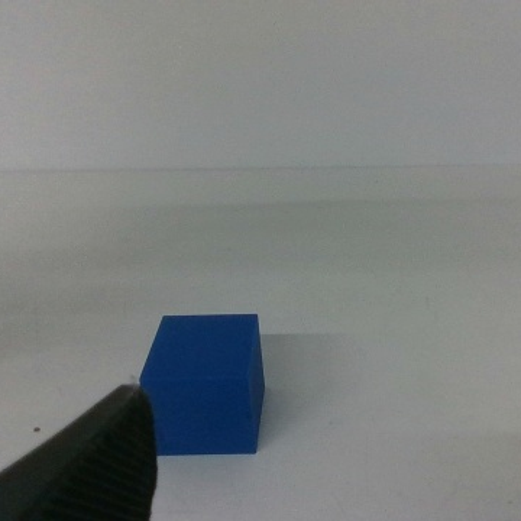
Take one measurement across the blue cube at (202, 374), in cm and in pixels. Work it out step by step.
Physical size ≈ 6.6 cm
Endpoints: (202, 316), (202, 453)
Size in the image = 453 - 316 = 137 px
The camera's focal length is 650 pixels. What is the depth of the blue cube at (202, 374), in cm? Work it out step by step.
Distance = focal length × physical size / size in the image = 650 × 6.6 / 137 = 31.3 cm
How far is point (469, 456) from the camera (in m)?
0.31
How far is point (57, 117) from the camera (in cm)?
60.8
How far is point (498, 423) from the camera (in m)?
0.33
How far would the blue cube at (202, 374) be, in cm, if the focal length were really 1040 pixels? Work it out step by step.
Distance = focal length × physical size / size in the image = 1040 × 6.6 / 137 = 50.1 cm
